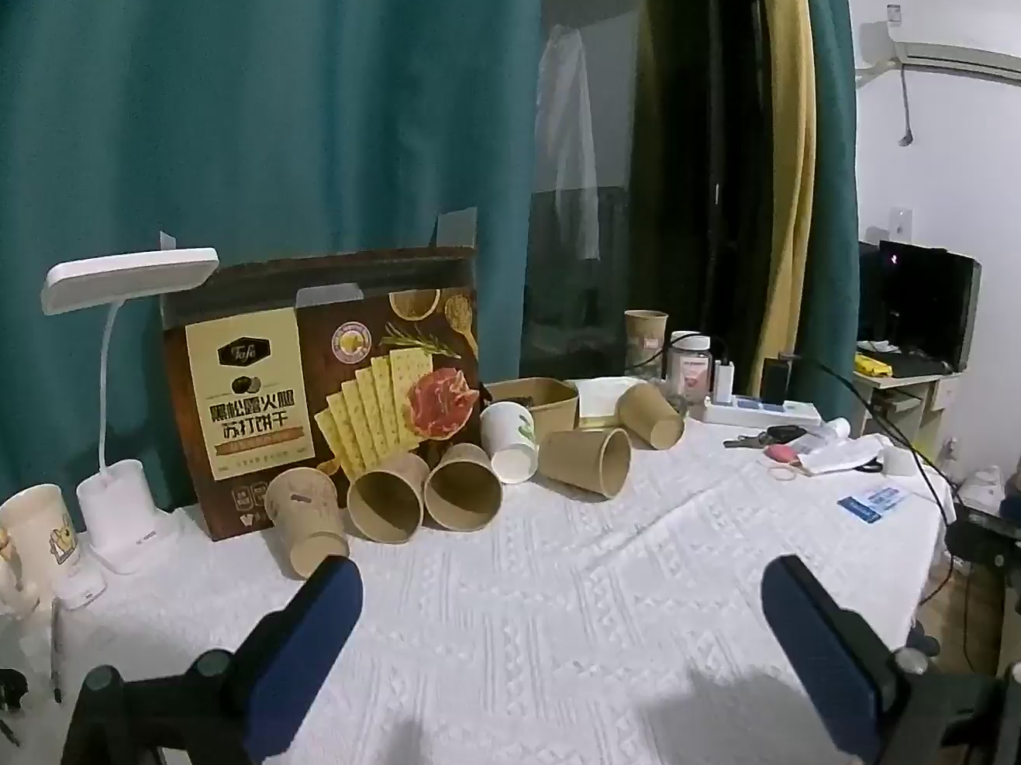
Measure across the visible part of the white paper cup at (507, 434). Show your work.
Physical size ≈ 10.1 cm
Endpoints: (503, 402), (514, 484)
Apparent size = √((514 - 503)² + (484 - 402)²) = 83 px
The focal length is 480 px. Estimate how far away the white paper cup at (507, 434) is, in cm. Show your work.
Distance from the camera = focal length · physical size / apparent size = 480 · 10.1 / 83 = 58.4 cm
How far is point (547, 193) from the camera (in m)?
1.48
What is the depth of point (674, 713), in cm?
25.3
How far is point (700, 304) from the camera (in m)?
1.25
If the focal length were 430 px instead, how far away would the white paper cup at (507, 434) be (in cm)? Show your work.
Distance from the camera = focal length · physical size / apparent size = 430 · 10.1 / 83 = 52.3 cm
